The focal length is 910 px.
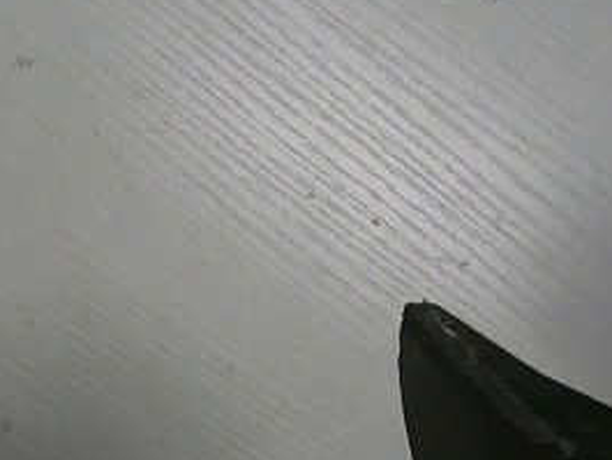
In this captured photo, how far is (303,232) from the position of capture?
10.62 inches

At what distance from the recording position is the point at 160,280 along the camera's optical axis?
0.26 metres

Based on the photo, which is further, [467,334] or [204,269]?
[204,269]

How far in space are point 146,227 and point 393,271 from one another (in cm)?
7.4

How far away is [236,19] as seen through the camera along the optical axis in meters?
0.27

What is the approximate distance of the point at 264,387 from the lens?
266mm

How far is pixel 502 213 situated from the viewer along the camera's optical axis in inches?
11.04

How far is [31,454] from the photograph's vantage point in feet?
0.83

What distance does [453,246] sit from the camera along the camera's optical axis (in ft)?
0.91

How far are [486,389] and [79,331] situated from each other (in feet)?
0.57

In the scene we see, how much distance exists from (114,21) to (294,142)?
6.4 centimetres

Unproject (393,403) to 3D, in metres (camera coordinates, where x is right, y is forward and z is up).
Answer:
(0.025, 0.272, -0.051)

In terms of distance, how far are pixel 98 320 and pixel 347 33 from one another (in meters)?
0.11

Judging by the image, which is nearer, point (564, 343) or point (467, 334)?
point (467, 334)

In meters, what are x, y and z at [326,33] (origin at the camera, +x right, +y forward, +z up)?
(0.006, 0.273, 0.059)

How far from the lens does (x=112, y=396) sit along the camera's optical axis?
258mm

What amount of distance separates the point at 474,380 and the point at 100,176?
0.17 meters

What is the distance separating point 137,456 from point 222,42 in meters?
0.12

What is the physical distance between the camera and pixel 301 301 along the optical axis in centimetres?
26.9

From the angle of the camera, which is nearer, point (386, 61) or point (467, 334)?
point (467, 334)

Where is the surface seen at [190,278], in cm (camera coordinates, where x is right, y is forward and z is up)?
(-3.4, 26.3, -1.4)
